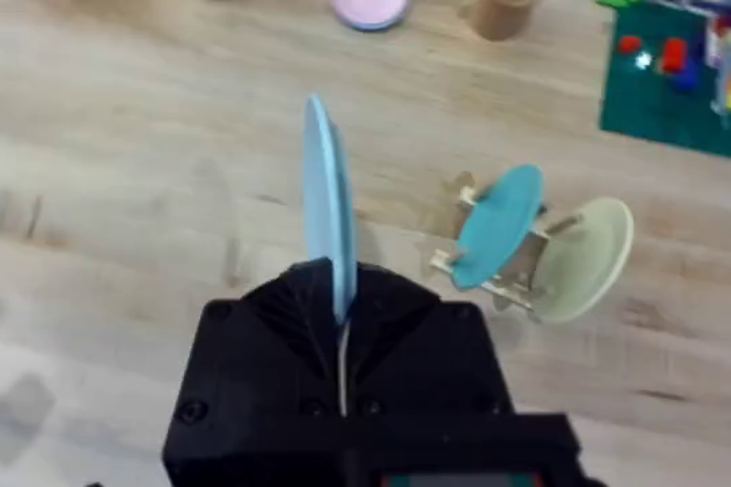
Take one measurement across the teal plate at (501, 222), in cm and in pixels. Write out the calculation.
Real size ≈ 11.4 cm
Edges: (465, 287), (527, 164)
Size in the image = √((527 - 465)² + (287 - 164)²) = 138 px
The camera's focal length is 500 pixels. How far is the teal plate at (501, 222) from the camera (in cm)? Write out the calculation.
Distance from the camera = focal length × real size / size in the image = 500 × 11.4 / 138 = 41.3 cm
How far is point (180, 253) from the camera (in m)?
0.466
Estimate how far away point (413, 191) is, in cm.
48.5
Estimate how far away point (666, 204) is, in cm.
48.9
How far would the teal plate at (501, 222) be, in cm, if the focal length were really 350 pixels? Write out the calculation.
Distance from the camera = focal length × real size / size in the image = 350 × 11.4 / 138 = 28.9 cm
